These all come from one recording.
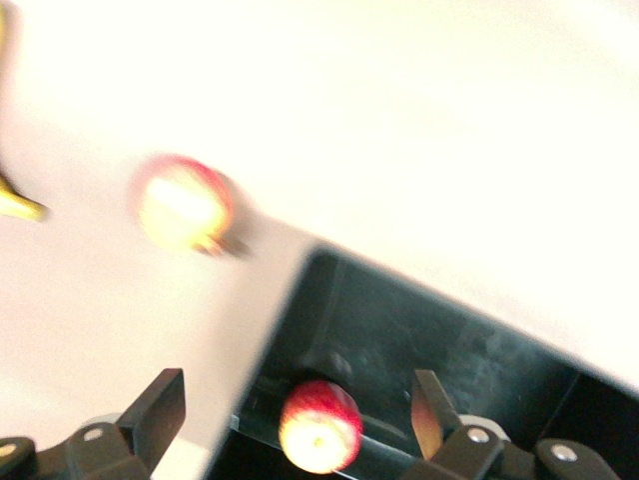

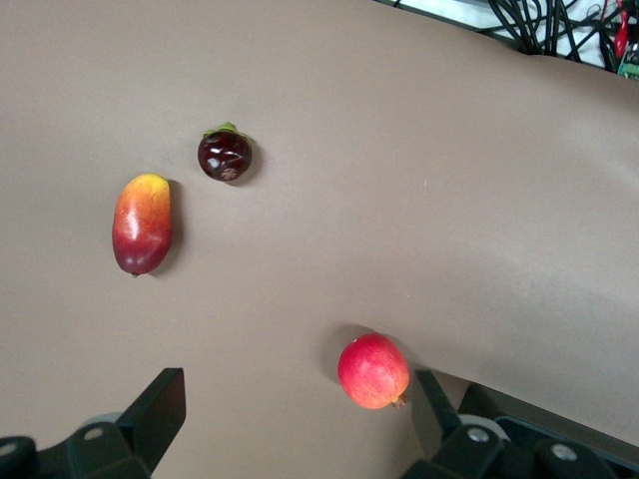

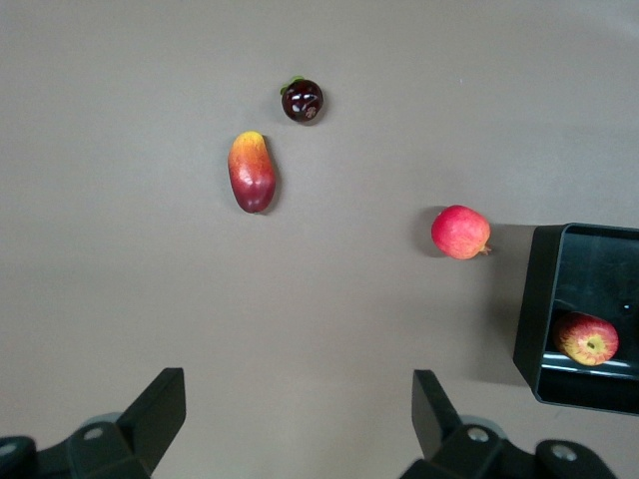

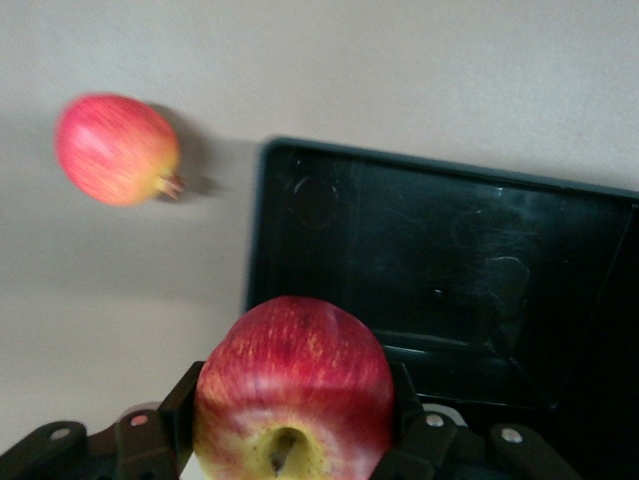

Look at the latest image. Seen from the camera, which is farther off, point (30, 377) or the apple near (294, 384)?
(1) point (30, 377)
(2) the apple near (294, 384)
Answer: 1
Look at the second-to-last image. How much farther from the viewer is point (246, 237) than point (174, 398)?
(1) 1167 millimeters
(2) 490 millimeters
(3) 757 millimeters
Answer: 2
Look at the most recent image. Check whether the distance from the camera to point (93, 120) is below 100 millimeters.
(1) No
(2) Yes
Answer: 1
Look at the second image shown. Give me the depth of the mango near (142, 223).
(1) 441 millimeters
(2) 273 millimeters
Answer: 1
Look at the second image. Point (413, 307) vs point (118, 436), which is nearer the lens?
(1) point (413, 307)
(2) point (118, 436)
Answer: 2
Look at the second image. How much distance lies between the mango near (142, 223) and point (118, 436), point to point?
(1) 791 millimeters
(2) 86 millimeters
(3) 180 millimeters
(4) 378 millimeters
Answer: 4
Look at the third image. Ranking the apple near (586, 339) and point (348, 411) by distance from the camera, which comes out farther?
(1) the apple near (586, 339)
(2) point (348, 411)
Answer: 2
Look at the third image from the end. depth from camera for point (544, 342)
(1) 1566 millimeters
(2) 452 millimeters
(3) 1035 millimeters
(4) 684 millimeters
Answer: 2
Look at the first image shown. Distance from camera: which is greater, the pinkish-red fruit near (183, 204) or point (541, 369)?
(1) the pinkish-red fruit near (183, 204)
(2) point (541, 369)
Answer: 2
